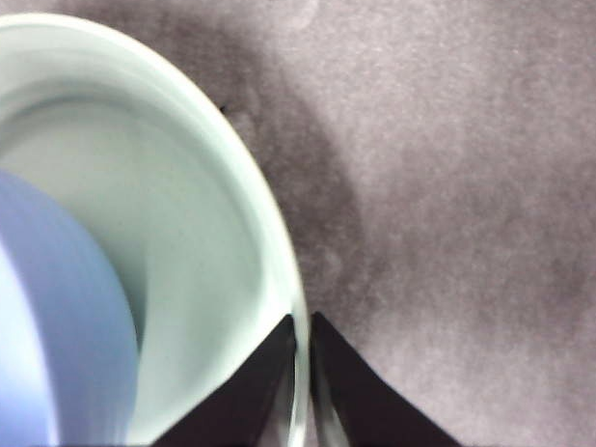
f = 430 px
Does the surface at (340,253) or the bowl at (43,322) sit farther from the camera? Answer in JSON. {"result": "surface at (340,253)"}
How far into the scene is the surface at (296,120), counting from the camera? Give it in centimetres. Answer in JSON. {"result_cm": 13.8}
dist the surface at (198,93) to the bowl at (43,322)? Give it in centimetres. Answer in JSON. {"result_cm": 7.2}
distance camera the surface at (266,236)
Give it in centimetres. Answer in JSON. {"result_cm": 13.6}
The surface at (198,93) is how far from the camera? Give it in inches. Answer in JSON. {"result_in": 4.9}
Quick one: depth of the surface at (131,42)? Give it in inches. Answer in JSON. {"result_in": 5.0}
